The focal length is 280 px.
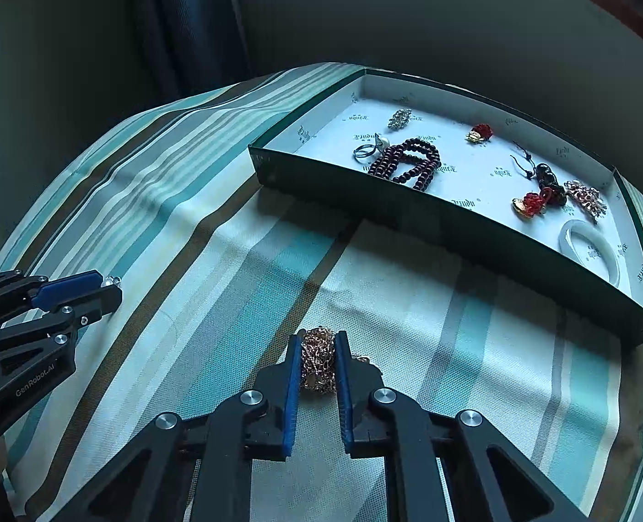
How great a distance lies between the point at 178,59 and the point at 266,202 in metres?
0.687

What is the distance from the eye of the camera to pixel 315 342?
11.9 cm

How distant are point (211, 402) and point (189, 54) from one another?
0.784 metres

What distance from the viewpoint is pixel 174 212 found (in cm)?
19.3

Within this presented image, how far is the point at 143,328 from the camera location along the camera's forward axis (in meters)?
0.140

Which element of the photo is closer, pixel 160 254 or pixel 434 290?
pixel 434 290

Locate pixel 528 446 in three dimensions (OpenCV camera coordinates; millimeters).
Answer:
(104, 90, 86)

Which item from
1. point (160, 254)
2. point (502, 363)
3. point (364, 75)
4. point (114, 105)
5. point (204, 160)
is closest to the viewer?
point (502, 363)

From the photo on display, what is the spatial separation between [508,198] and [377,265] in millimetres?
131

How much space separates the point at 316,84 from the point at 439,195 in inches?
12.18

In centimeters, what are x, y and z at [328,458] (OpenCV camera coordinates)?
(0.3, 8.5, 9.9)

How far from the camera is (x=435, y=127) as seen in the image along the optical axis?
0.245m

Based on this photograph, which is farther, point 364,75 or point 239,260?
point 364,75

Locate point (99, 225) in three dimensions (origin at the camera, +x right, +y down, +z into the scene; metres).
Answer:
(-0.208, -0.036, 0.202)

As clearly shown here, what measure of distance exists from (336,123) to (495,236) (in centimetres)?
19.1

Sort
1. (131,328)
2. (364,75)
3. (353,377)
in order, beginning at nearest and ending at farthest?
(353,377), (131,328), (364,75)

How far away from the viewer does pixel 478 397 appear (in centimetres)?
10.7

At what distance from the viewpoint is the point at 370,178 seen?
14.6cm

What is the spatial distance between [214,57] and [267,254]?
73.9cm

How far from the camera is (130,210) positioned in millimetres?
207

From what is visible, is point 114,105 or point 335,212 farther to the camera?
point 114,105

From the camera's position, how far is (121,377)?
0.122 meters

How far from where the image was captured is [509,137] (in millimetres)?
236
